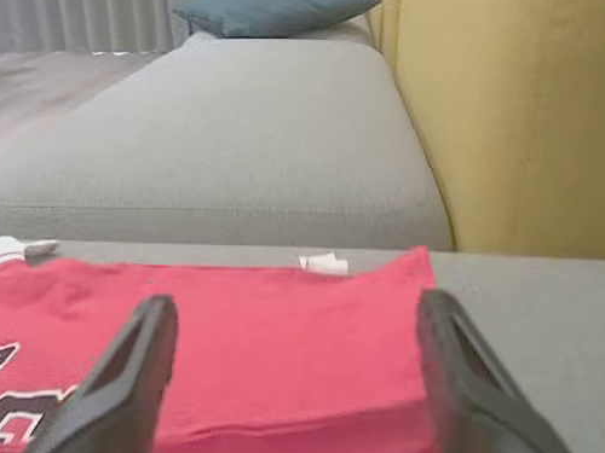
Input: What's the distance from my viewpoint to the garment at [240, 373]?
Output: 0.280 m
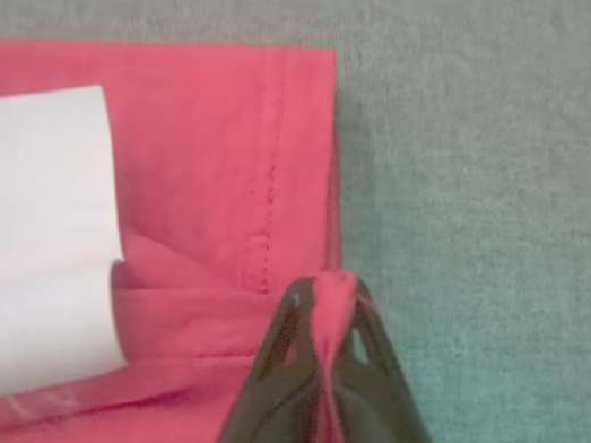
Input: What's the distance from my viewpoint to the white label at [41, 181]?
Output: 0.104 m
